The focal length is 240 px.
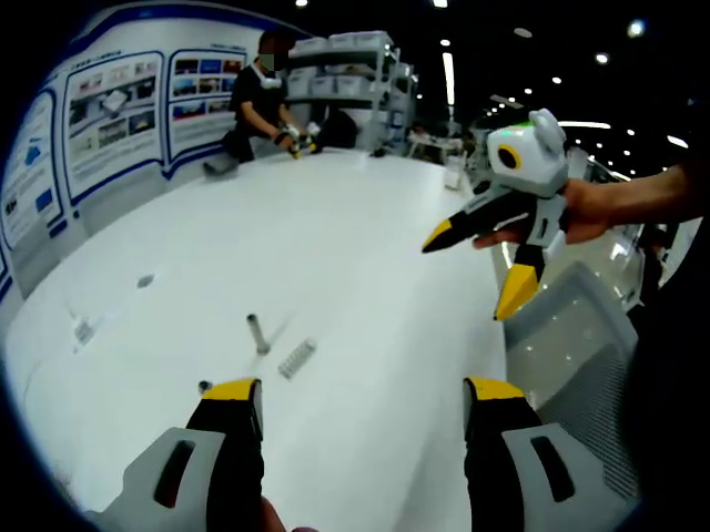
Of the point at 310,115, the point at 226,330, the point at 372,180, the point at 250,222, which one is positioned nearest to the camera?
the point at 226,330

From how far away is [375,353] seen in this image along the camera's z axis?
265mm

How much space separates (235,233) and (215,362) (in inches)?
12.60

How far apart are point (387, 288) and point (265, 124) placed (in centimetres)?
119.0

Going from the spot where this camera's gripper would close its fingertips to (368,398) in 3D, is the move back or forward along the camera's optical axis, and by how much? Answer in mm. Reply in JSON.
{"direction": "forward", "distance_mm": 102}

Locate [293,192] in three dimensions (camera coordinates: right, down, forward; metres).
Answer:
(-0.204, -0.248, 0.688)

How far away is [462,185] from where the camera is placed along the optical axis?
1.03 meters

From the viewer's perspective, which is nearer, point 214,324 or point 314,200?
point 214,324

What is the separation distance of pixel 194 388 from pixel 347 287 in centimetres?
25.6

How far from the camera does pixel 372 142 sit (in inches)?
80.69

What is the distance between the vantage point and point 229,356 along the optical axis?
0.767ft

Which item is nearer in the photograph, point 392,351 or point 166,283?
point 392,351

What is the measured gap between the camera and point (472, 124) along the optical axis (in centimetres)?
485.1

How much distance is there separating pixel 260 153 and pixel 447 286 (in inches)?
53.76

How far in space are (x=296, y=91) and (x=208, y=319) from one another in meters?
2.76

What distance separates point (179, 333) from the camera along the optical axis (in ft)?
0.79

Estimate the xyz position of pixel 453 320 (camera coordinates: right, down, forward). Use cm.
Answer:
(13.6, 7.1, 31.5)

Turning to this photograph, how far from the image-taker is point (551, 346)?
224 mm

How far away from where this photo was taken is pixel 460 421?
195 millimetres

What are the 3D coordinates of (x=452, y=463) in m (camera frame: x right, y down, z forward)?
(0.090, 0.185, 0.156)

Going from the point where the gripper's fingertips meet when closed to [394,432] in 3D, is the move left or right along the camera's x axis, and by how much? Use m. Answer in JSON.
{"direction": "right", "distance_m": 0.031}

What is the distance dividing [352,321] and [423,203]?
1.772 ft

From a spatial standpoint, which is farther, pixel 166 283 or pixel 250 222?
pixel 250 222

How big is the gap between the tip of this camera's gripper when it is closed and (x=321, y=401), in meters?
0.13

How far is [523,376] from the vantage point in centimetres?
23.8

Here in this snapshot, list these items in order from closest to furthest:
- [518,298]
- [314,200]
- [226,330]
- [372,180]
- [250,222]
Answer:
1. [518,298]
2. [226,330]
3. [250,222]
4. [314,200]
5. [372,180]

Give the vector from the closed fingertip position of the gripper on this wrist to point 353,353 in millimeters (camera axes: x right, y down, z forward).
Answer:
(-10, 37, 147)
